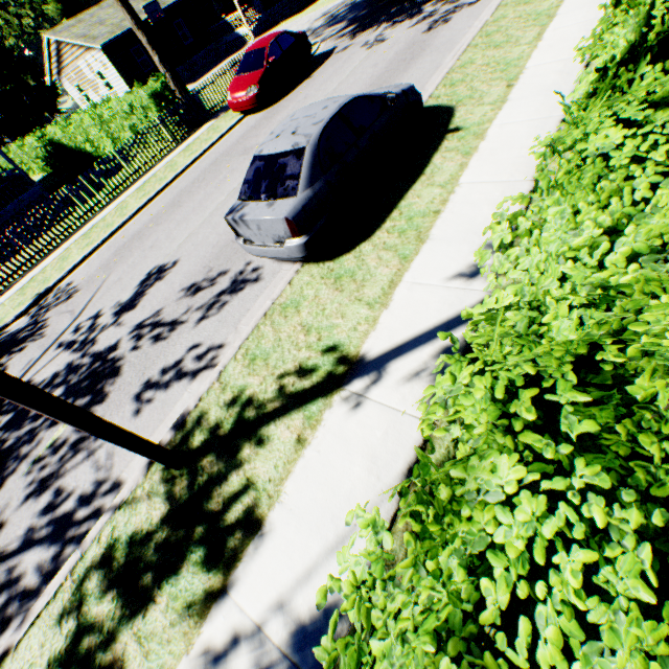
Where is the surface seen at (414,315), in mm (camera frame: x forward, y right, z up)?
(4219, 1009, 244)

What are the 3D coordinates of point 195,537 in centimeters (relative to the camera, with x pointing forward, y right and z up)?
(353, -146, -214)

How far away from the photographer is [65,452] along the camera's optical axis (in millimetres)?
5355

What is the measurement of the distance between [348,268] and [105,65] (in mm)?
34153

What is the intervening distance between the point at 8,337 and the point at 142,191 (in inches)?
264

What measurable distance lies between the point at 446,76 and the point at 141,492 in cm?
1071

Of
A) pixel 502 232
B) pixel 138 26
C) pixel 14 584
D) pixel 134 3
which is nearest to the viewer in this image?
pixel 502 232

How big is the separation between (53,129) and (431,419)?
30436 millimetres

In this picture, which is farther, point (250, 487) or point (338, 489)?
point (250, 487)

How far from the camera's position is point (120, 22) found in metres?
25.8

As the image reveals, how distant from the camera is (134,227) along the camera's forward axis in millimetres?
10875

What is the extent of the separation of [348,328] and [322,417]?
1.27 m

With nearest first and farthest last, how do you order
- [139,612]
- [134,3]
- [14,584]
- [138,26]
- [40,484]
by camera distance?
[139,612] → [14,584] → [40,484] → [138,26] → [134,3]

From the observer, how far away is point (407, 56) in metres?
10.8

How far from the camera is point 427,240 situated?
4.96m

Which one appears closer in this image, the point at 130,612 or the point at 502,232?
the point at 502,232

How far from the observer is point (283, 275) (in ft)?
19.8

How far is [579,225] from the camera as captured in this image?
192 cm

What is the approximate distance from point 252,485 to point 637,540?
335 centimetres

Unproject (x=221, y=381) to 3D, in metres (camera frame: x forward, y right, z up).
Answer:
(4.82, -1.63, -0.67)

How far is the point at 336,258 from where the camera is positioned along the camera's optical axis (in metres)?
5.54

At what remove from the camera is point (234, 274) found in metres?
6.68

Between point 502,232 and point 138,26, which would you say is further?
point 138,26
